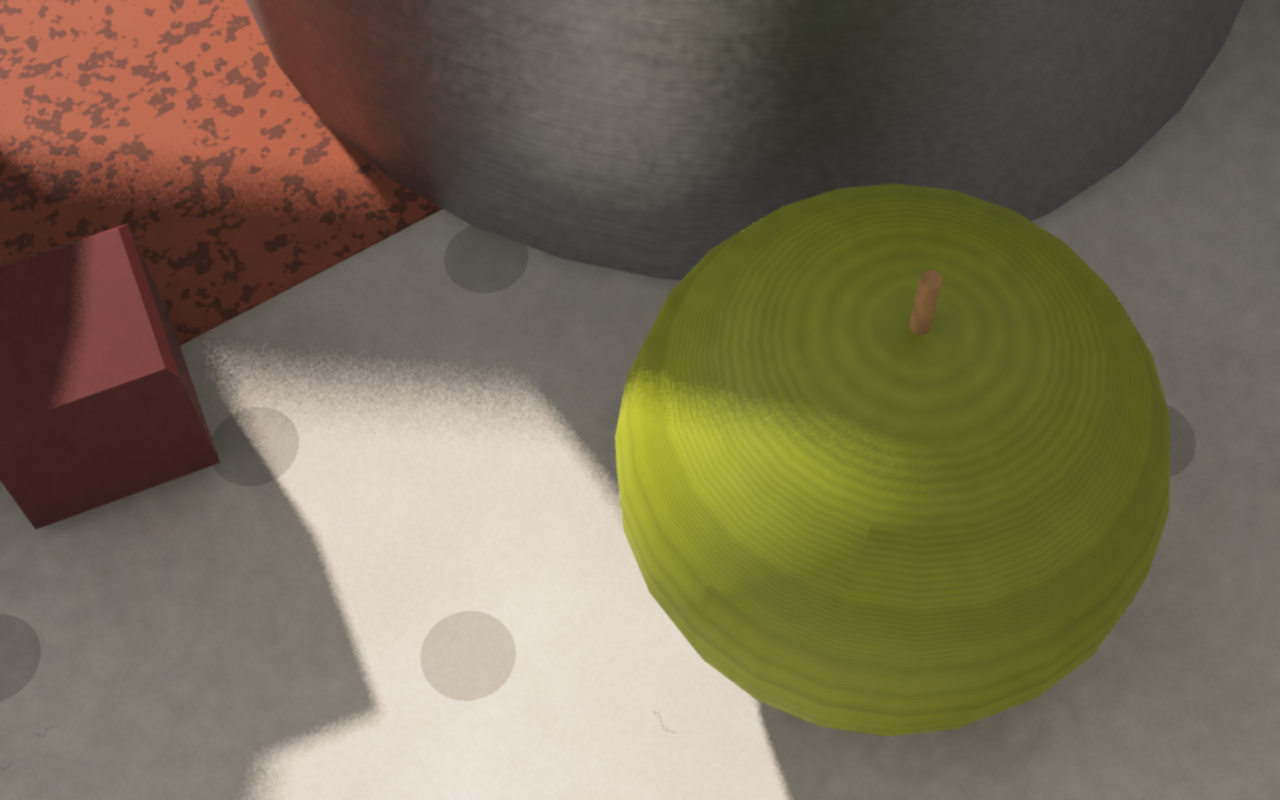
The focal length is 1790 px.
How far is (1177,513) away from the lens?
273 mm

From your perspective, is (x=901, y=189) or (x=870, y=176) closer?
(x=901, y=189)

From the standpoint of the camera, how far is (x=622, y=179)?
10.69 inches

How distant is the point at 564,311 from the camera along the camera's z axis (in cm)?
29.2

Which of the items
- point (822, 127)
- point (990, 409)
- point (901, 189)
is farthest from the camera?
point (822, 127)

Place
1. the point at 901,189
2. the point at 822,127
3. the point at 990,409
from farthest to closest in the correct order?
the point at 822,127
the point at 901,189
the point at 990,409

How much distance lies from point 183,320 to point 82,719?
0.068 m

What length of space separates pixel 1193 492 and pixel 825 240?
8.9cm

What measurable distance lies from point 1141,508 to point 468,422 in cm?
11.0

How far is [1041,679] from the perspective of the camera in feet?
0.728

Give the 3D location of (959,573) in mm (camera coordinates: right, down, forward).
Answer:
(37, 20, 207)

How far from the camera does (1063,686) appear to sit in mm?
260

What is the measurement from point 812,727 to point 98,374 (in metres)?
0.113

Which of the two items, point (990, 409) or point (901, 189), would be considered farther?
point (901, 189)

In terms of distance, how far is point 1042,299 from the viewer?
21.6 cm

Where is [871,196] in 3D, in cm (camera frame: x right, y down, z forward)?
(3.0, -2.6, 22.9)

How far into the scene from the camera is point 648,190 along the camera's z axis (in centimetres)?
27.2

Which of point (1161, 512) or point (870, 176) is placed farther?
point (870, 176)

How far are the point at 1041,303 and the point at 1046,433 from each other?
0.056 feet

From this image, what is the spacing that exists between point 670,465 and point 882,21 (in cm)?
6.7

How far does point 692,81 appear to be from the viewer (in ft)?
0.812

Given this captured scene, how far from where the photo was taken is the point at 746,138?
258mm

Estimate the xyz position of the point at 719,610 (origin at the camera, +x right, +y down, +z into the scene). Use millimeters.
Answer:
(10, 26, 220)
